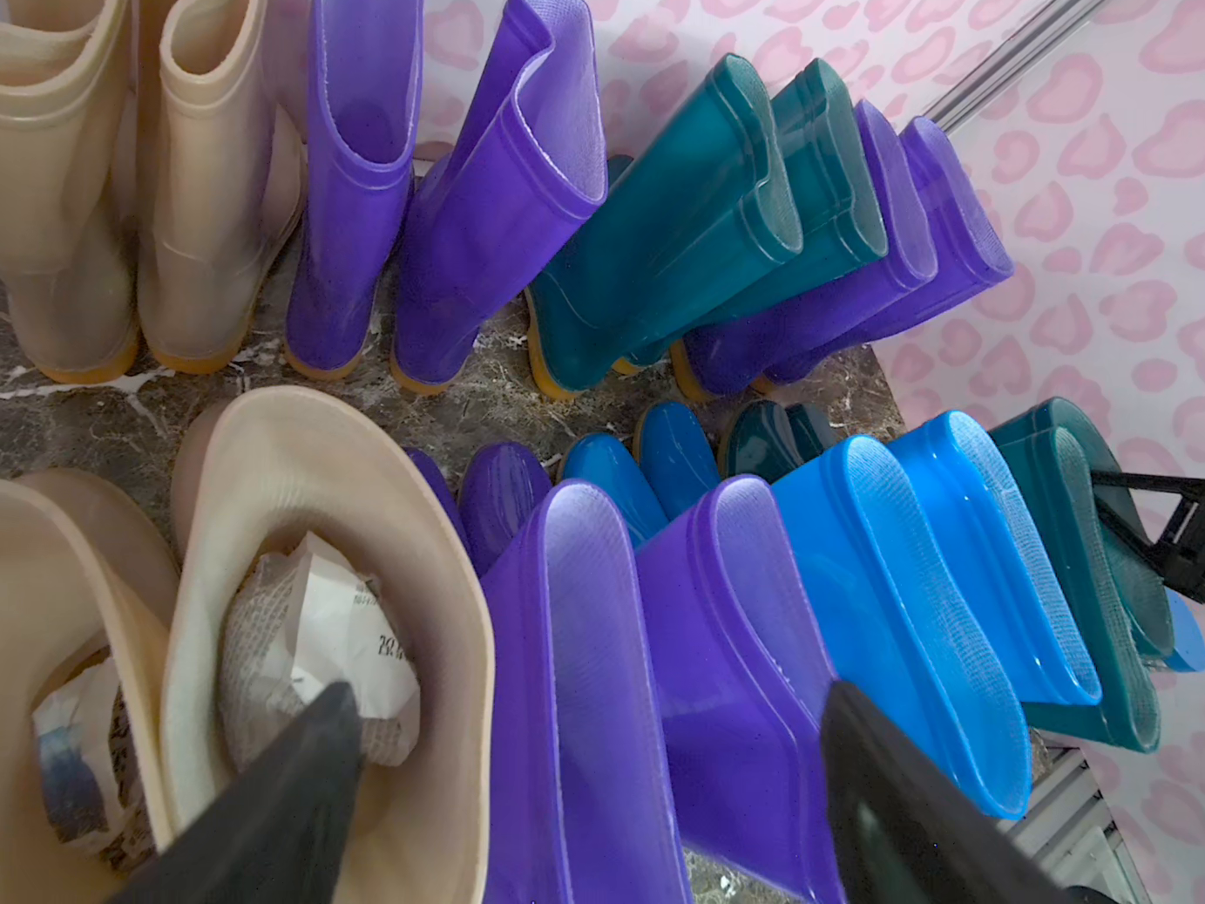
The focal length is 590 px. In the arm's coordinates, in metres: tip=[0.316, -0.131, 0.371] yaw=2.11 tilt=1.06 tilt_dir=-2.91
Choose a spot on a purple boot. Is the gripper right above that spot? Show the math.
Purple boot: at (504, 200)
Spot straight below the gripper: (391, 724)
Error right in the image ≈ 0.016 m
Error up in the image ≈ 0.221 m
Image right, in the arm's axes = (cos(yaw), sin(yaw)) = (cos(2.11), sin(2.11)) = (-0.513, 0.858)
Image up, in the arm's axes = (-sin(yaw), cos(yaw)) = (-0.858, -0.513)
Move = error right * image right + error up * image up = 0.016 * (-0.513, 0.858) + 0.221 * (-0.858, -0.513) = (-0.198, -0.100) m
Goal = tip + move = (0.316, -0.131) + (-0.198, -0.100) = (0.118, -0.231) m
Distance to move = sqrt((-0.198)^2 + (-0.100)^2) = 0.222 m
Lined up (within 0.02 m)? 0.222 >= 0.02, so no
